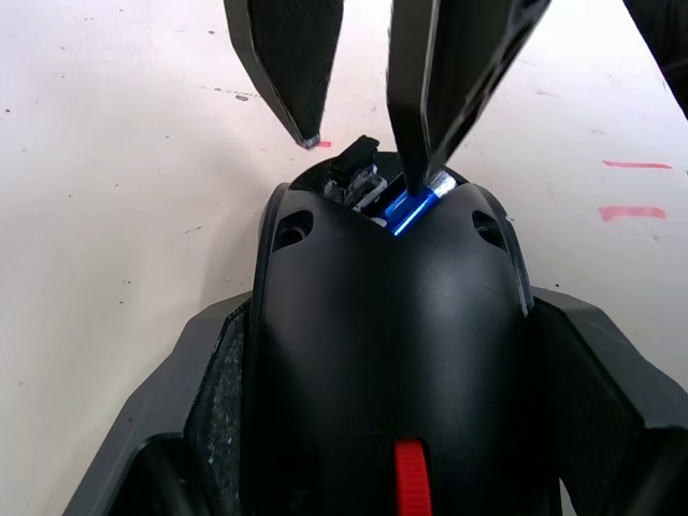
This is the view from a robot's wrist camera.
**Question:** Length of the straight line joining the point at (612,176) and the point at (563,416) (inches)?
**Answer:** About 4 inches

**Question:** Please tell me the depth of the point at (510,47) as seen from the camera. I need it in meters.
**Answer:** About 0.06 meters

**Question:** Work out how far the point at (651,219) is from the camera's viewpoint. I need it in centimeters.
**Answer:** About 13 centimeters

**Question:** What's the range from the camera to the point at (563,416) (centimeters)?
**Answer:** About 7 centimeters

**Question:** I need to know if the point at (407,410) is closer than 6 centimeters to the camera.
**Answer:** Nope

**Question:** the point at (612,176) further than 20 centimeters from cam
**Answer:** Nope

